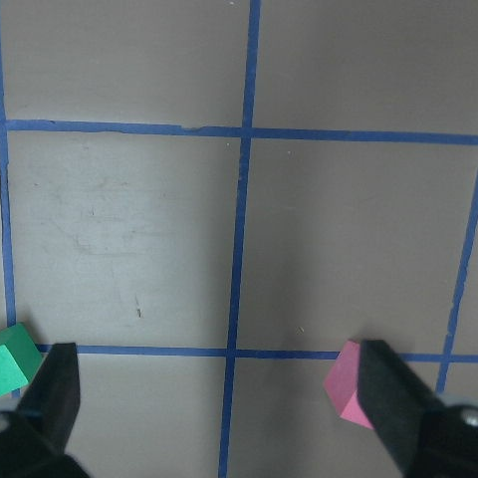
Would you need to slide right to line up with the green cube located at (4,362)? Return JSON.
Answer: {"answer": false}
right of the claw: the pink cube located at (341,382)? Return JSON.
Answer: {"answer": true}
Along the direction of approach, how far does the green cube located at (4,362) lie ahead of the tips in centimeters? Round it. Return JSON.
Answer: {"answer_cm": 27}
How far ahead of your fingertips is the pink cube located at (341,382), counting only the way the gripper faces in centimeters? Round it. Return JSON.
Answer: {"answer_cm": 31}
